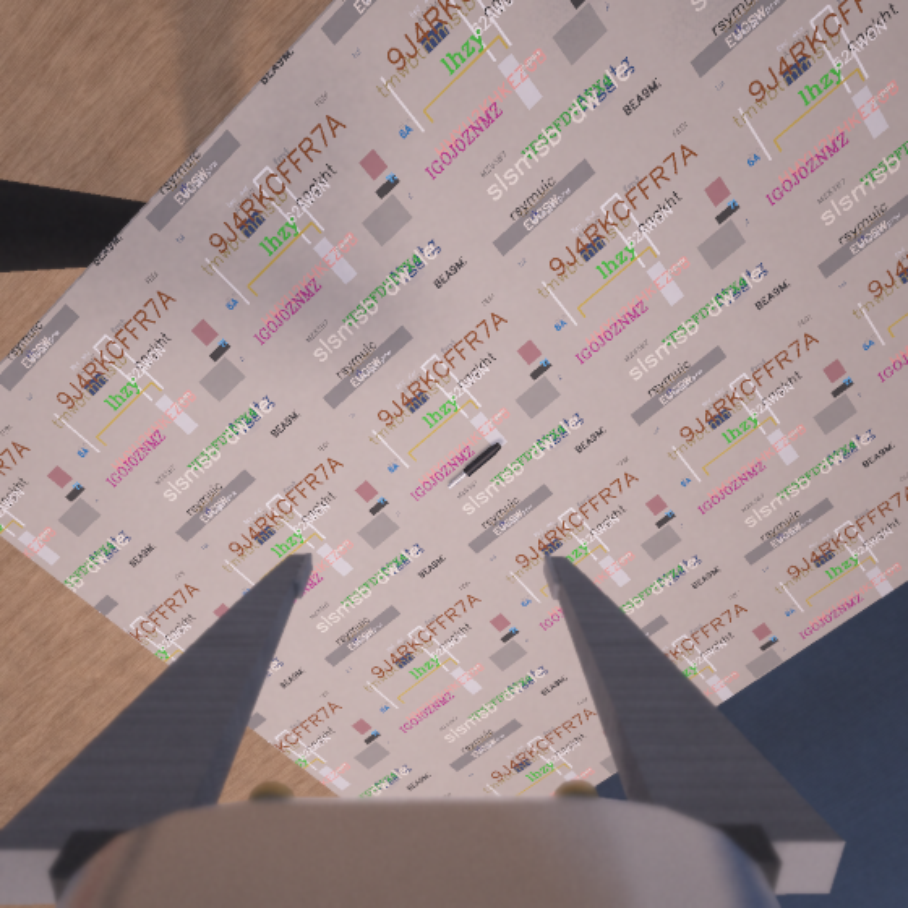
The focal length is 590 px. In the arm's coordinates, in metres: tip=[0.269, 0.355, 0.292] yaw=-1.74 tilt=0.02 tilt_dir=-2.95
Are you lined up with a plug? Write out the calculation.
Plug: pixel (477, 464)
Where the gripper would land: (429, 362)
Offset right in the picture ≈ 0.037 m
Offset up in the picture ≈ -0.075 m
Picture right, in the arm's axes = (cos(yaw), sin(yaw)) = (cos(-1.74), sin(-1.74)) = (-0.168, -0.986)
Picture up, in the arm's axes = (-sin(yaw), cos(yaw)) = (0.986, -0.168)
Move = offset right × picture right + offset up × picture up = 0.037 × (-0.168, -0.986) + (-0.075) × (0.986, -0.168) = (-0.080, -0.024) m
Target = tip + move = (0.269, 0.355) + (-0.080, -0.024) = (0.189, 0.331) m
Distance to move = √((-0.080)² + (-0.024)²) = 0.084 m
Lined up (within 0.02 m)? 0.084 ≥ 0.02, so no
